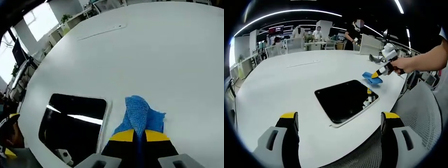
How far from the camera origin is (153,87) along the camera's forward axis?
17.3cm

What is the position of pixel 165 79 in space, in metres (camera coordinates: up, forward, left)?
(0.009, 0.172, -0.100)

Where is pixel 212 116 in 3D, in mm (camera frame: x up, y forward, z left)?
(-52, 95, -153)

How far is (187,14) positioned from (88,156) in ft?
2.155

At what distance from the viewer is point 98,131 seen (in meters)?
0.159

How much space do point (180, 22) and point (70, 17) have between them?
4.673 meters

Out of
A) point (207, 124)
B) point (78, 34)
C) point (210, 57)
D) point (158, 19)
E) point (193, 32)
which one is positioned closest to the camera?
point (207, 124)

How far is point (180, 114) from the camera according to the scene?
4.92 inches

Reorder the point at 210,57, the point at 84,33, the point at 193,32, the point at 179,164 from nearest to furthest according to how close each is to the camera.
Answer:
the point at 179,164 < the point at 210,57 < the point at 193,32 < the point at 84,33

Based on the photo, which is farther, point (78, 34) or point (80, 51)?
point (78, 34)

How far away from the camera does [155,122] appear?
0.103 metres

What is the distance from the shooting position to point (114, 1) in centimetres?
151.3

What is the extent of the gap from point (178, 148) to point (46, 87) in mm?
454

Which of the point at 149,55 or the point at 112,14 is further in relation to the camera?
the point at 112,14

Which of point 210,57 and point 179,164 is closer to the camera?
point 179,164

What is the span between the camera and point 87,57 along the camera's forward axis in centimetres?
34.1

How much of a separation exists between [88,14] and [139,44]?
3.887 meters

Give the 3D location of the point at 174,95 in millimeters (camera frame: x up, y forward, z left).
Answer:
(-19, 147, -104)

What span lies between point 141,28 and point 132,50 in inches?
5.81

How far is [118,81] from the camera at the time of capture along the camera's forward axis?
21.6 cm

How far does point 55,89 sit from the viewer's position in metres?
0.314

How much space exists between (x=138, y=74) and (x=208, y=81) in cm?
14.8

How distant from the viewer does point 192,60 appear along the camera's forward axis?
0.554 ft
